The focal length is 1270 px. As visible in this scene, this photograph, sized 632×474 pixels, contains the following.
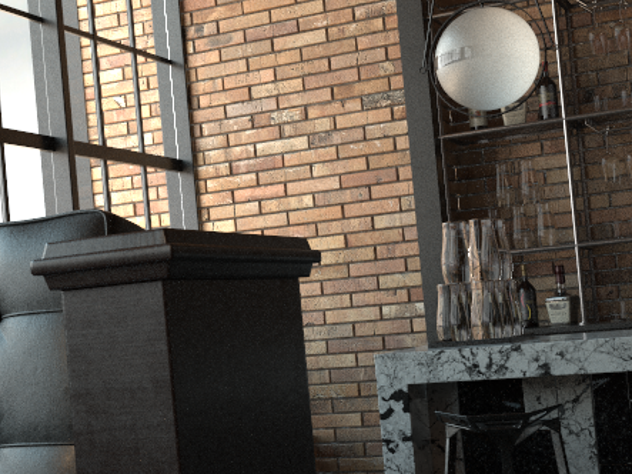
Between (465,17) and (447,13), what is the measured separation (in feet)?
6.07

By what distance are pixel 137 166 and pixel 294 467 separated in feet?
14.6

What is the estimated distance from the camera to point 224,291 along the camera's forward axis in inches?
63.0

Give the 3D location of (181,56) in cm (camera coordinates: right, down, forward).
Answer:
(-69, -93, 652)

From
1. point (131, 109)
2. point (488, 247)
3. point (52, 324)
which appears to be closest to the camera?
point (52, 324)

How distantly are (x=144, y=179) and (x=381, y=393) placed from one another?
2396 millimetres

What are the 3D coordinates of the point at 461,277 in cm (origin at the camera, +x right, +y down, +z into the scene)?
(48, 14, 435)

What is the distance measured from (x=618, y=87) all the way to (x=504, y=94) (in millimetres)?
2083

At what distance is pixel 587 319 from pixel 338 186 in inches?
51.7

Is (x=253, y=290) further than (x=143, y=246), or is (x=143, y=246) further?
(x=253, y=290)

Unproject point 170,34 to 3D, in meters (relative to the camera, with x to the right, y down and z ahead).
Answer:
(-0.75, -1.04, 6.54)

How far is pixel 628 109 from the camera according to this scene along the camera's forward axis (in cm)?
581

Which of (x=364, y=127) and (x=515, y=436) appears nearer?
(x=515, y=436)

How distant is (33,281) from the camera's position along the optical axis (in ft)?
5.39

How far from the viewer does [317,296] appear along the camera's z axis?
6.27 metres

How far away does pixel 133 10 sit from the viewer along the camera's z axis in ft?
20.4

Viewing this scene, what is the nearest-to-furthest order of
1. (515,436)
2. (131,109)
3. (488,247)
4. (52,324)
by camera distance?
(52,324) → (515,436) → (488,247) → (131,109)

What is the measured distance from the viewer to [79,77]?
5641 millimetres

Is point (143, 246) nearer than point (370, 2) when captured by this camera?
Yes

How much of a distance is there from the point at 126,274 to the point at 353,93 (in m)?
4.85

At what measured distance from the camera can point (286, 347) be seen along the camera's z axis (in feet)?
5.82

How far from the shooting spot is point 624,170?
603 centimetres

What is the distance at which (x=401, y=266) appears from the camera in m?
6.11
